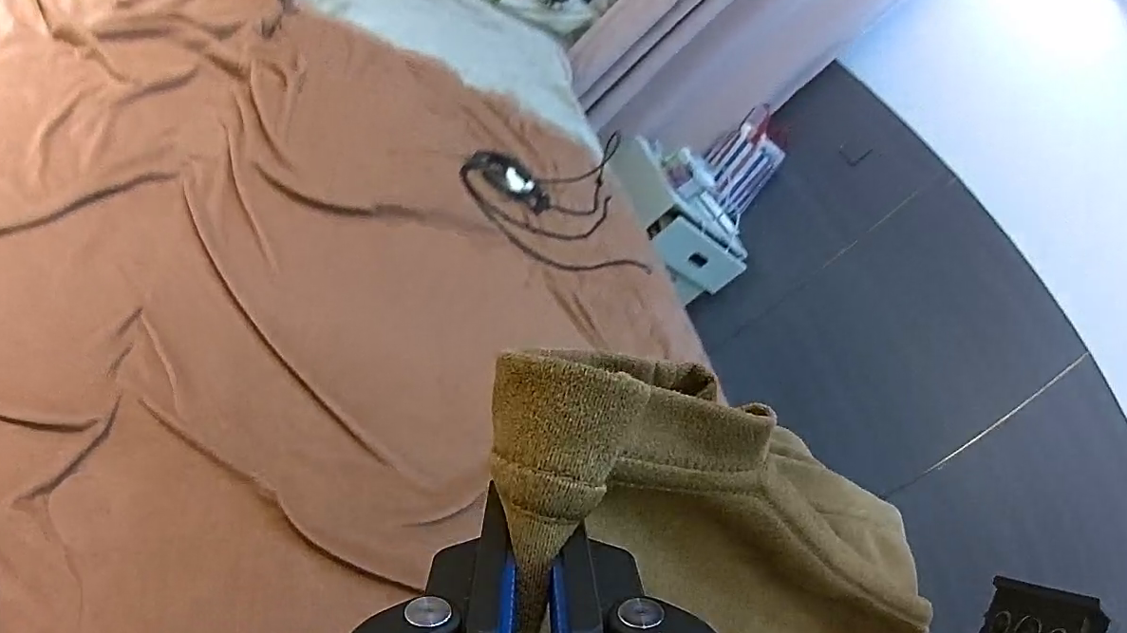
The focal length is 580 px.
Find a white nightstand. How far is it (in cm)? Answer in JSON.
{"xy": [700, 245], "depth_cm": 167.8}
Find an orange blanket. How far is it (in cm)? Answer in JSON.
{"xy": [140, 296], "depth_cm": 34.0}
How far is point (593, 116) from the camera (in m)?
1.645
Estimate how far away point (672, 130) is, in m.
1.746
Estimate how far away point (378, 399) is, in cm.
44.6
